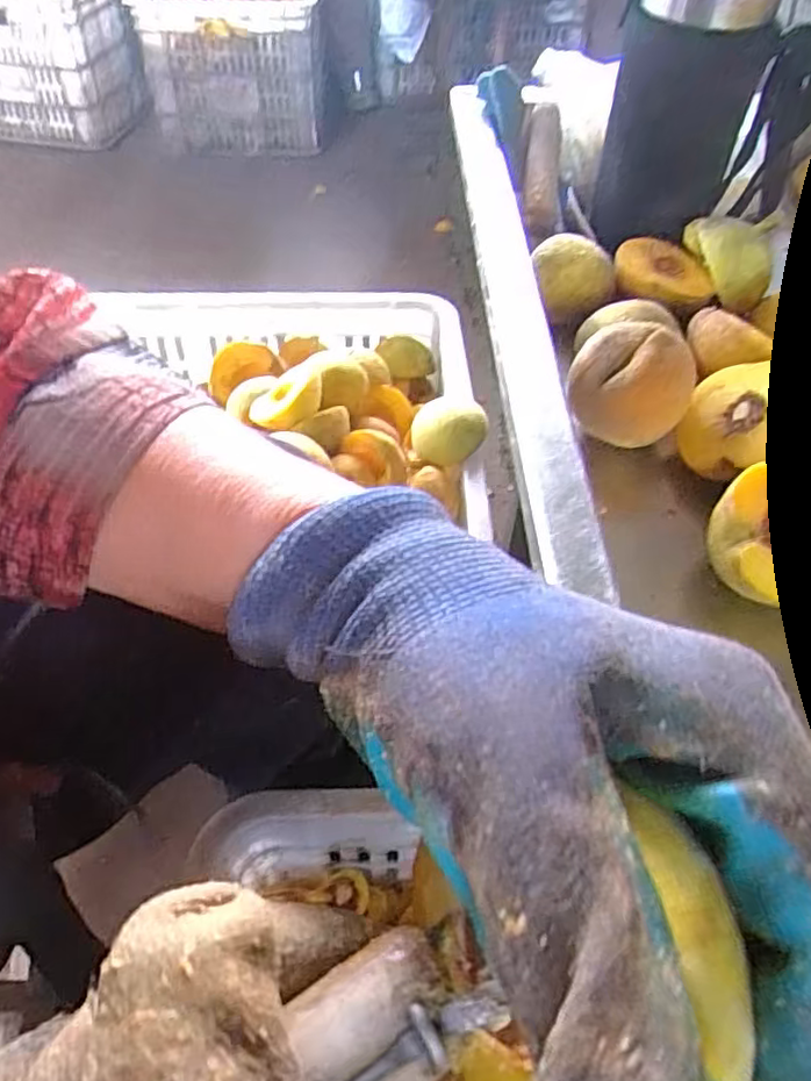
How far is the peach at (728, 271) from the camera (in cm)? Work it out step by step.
Endpoints: (727, 216), (728, 310)
Actual size: about 6.1 cm
Size in the image = sqrt((728 - 727)^2 + (310 - 216)^2) = 94 px
Focal length: about 720 px
Distance from the camera = focal length * actual size / size in the image = 720 * 6.1 / 94 = 46.7 cm
